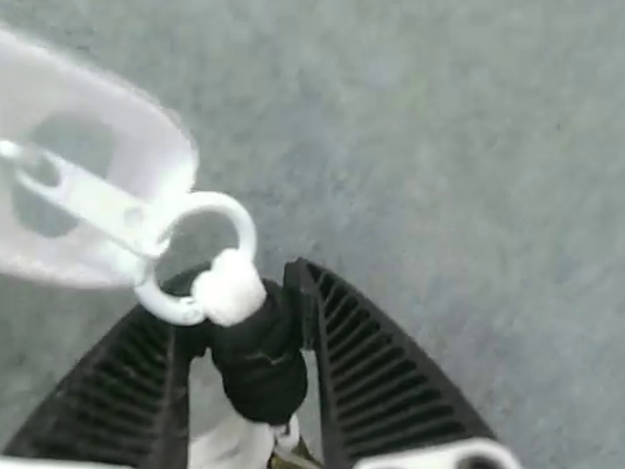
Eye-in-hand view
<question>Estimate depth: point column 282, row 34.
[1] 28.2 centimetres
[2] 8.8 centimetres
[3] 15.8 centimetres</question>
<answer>1</answer>
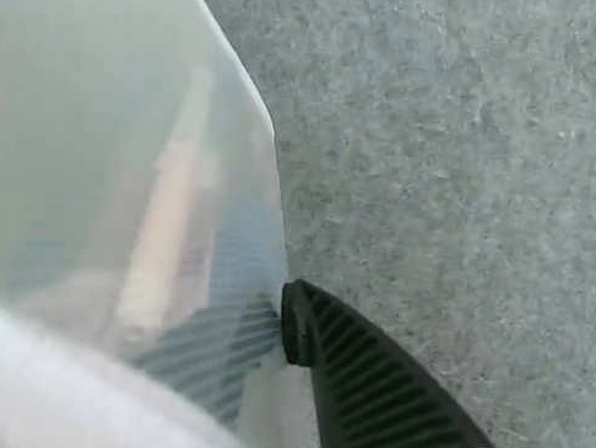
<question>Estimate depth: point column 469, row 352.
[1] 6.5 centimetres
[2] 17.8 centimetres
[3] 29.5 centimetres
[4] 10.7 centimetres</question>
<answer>3</answer>
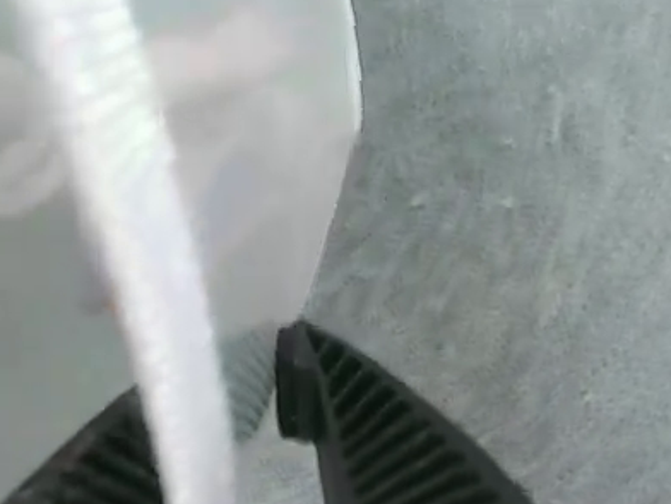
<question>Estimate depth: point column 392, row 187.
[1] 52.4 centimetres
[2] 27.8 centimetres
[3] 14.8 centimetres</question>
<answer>2</answer>
